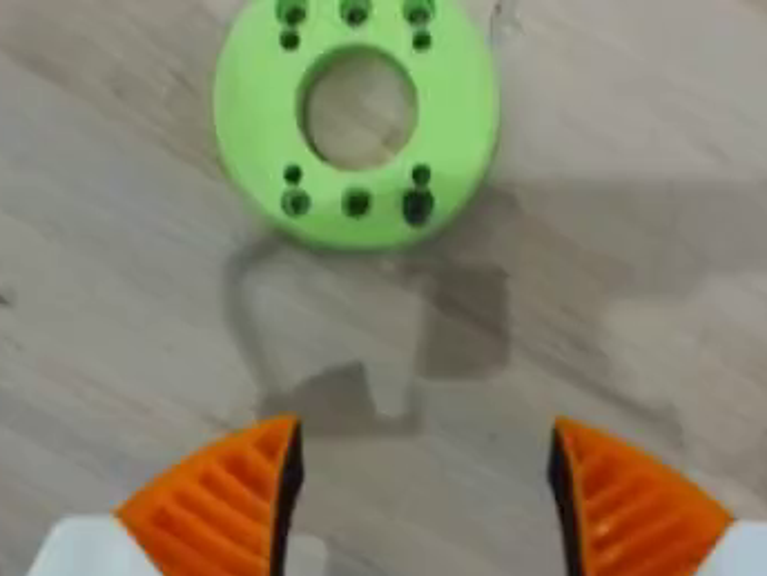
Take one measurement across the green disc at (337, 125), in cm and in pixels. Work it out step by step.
True size ~ 8.6 cm
Endpoints: (217, 125), (498, 125)
Size in the image = 498 - 217 = 281 px
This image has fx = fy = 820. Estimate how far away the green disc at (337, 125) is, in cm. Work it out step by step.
Distance from the camera = focal length * true size / size in the image = 820 * 8.6 / 281 = 25.1 cm
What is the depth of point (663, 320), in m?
0.28
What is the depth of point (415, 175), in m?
0.26
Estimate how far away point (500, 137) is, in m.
0.27
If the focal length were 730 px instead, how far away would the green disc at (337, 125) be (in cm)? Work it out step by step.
Distance from the camera = focal length * true size / size in the image = 730 * 8.6 / 281 = 22.3 cm
